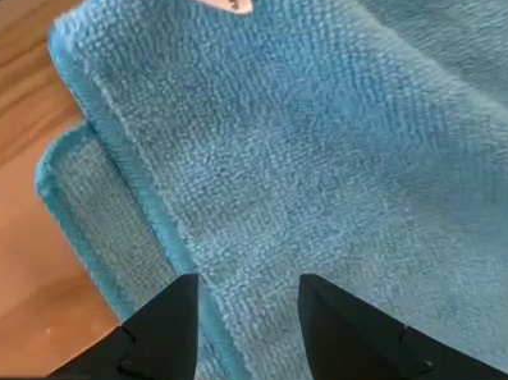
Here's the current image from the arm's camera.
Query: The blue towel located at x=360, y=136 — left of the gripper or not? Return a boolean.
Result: False
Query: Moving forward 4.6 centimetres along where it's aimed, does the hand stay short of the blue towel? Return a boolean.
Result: False
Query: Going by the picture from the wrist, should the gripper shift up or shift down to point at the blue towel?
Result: up
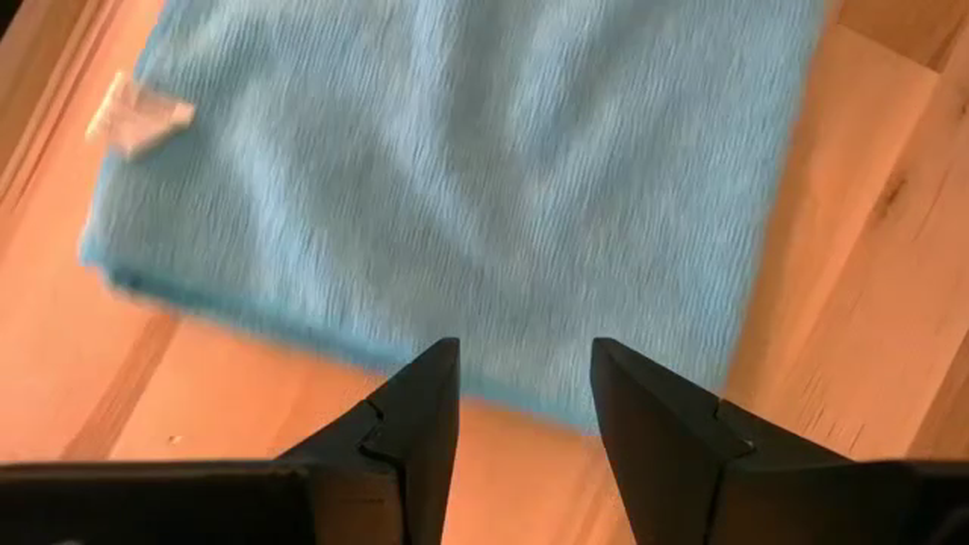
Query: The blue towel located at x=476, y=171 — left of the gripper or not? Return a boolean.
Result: True
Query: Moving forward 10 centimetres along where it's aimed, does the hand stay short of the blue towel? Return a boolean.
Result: False
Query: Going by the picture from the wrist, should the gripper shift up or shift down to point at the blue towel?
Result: up
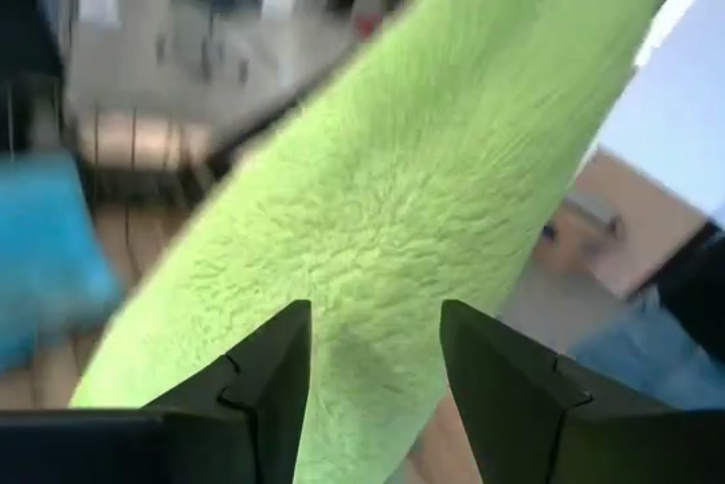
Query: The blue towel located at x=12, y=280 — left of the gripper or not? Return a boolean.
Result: True
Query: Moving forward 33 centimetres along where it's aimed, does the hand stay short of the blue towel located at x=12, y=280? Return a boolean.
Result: False
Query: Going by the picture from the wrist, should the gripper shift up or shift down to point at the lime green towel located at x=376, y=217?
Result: up
